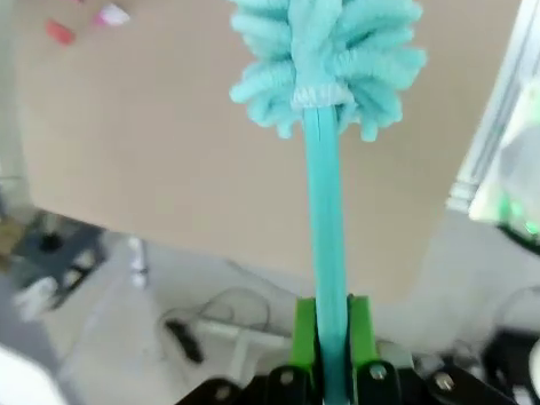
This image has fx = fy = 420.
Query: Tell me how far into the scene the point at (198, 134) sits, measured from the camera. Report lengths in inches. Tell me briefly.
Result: I'd estimate 19.1 inches.
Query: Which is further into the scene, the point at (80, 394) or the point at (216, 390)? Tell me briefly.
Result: It's the point at (80, 394).
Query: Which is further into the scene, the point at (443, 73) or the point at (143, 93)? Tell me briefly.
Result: The point at (143, 93).
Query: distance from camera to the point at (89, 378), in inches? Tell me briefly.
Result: That's 109.4 inches.
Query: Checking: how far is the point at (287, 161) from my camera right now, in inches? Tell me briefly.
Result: I'd say 19.1 inches.
